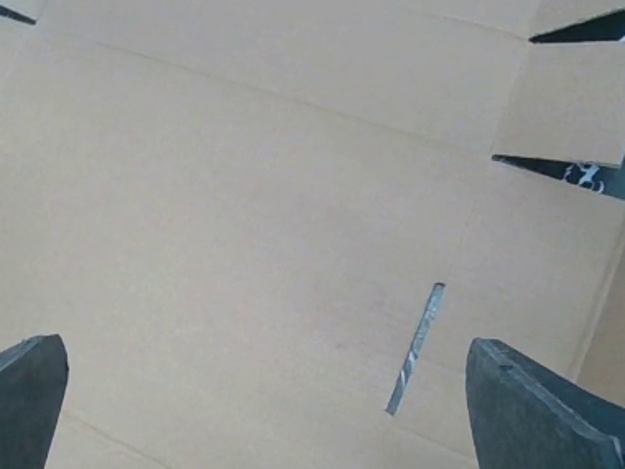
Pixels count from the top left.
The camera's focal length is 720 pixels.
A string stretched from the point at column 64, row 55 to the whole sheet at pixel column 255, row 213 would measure 5.8 inches.
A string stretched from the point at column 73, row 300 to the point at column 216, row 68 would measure 5.4 inches.
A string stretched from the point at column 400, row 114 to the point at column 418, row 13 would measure 2.1 inches.
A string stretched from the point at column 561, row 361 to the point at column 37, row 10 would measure 12.9 inches.
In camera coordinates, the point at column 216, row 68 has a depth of 14.4 inches.
